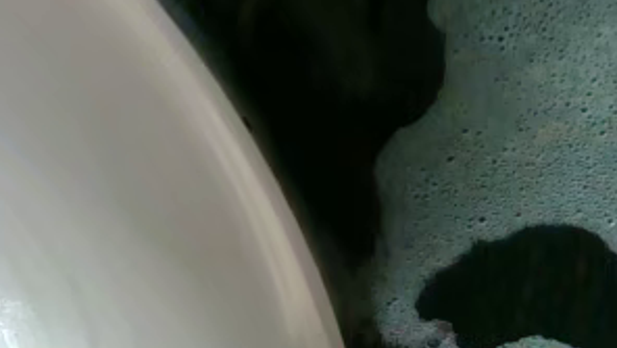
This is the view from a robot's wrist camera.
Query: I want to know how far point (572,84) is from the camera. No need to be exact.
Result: 8 cm.
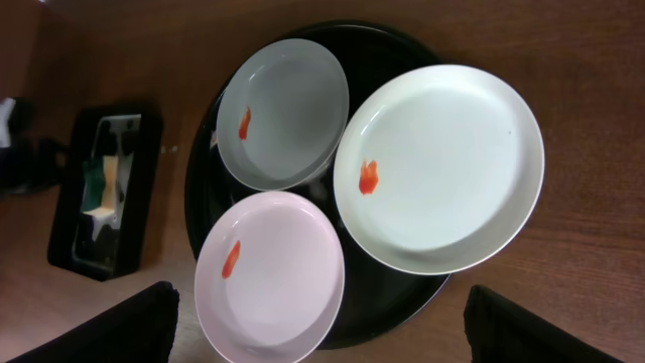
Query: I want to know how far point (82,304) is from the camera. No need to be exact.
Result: 54 cm.
